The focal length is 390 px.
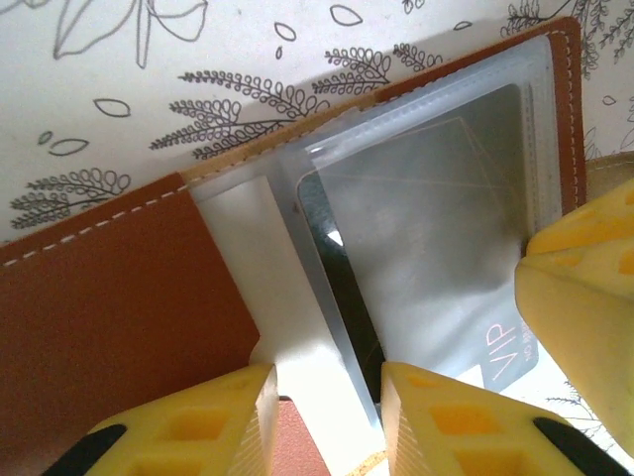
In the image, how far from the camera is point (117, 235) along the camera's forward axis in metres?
0.072

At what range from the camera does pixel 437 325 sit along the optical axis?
4.16 inches

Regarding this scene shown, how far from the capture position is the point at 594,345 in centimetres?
7.0

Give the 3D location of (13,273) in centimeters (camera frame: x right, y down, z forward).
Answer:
(-5.5, 0.6, 6.8)

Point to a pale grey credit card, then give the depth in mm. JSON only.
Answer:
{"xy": [446, 228], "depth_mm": 98}

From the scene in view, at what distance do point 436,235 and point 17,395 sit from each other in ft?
0.314

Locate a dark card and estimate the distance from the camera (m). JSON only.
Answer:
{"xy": [349, 297], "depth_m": 0.093}

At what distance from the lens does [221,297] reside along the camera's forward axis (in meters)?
0.083

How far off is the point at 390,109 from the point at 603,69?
0.071 meters

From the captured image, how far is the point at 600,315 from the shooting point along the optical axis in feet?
0.217

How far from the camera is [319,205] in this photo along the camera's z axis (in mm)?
84

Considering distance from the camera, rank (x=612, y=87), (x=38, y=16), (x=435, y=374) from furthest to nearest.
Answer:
(x=612, y=87) → (x=435, y=374) → (x=38, y=16)

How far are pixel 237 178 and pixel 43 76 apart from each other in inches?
1.39

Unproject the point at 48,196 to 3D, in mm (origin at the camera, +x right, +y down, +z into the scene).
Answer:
(-49, -7, 68)

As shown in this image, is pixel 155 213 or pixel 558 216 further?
pixel 558 216

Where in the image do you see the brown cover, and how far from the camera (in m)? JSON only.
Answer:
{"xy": [109, 297], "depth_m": 0.074}

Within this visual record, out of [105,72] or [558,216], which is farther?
[558,216]

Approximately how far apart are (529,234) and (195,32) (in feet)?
0.324

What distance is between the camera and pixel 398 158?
0.087 meters

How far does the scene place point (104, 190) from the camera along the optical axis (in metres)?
0.071
